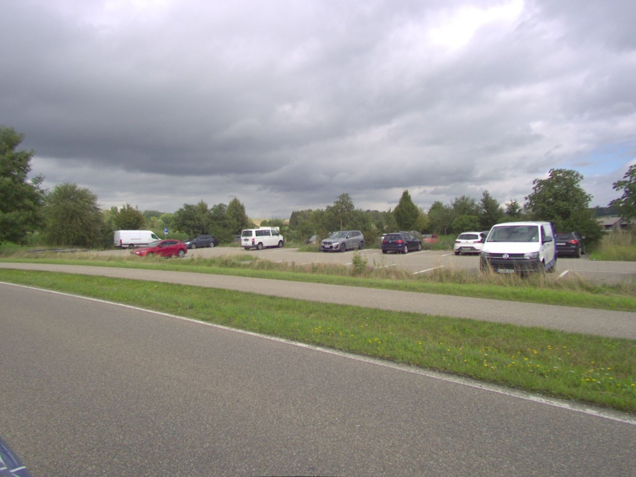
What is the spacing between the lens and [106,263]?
964 inches

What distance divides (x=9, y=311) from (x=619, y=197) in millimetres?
26747

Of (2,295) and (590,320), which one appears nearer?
(590,320)

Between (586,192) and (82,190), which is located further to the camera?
(82,190)

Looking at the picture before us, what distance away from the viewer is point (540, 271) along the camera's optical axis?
12.5 m

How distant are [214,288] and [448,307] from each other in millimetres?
7384

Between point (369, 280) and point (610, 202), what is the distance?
16011mm

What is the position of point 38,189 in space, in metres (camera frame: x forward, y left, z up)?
(36.12, 26.26, 4.49)

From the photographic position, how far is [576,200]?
27.5 m

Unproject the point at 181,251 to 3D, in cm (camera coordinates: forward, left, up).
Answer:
(3102, 1086, -99)

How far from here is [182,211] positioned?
48166 mm

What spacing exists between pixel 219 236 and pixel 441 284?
36.6 m

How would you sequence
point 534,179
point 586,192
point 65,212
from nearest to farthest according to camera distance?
1. point 586,192
2. point 534,179
3. point 65,212

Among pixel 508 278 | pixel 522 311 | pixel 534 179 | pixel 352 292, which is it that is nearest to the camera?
pixel 522 311

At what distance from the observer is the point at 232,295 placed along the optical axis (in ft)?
38.3

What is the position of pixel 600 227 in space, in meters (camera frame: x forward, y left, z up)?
(25.59, -17.60, 0.65)

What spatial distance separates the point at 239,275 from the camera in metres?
16.3

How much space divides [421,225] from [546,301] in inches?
2114

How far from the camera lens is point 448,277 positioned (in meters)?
14.1

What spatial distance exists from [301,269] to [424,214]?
4717 cm

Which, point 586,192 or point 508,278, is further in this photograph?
point 586,192

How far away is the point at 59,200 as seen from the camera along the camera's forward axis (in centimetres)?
4630

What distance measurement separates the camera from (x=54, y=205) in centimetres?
4657
